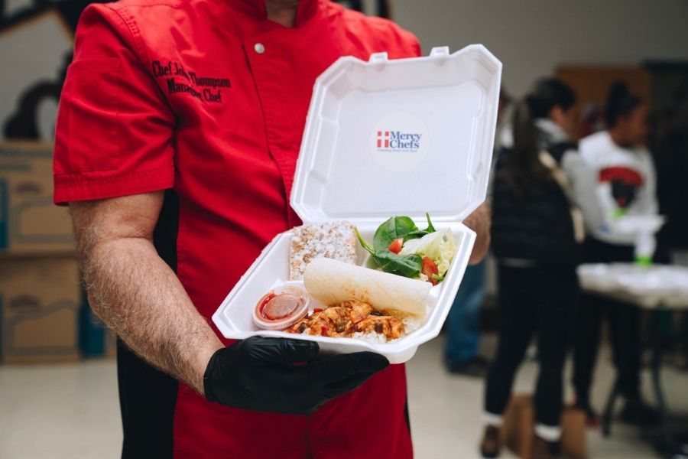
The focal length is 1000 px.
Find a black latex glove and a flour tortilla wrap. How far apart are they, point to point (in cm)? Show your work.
Black latex glove: at (283, 378), depth ≈ 97.5 cm
Flour tortilla wrap: at (365, 287), depth ≈ 107.9 cm
Offset across the image ≈ 11.6 cm
Depth offset = 107.9 − 97.5 = 10.4 cm
Distance = √(offset across the image² + depth offset²) = √(11.6² + 10.4²) = 15.6 cm
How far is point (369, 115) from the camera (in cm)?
123.7
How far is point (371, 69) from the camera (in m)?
1.224
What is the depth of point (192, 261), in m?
1.162
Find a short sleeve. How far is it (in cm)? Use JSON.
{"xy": [110, 116], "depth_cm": 110.4}
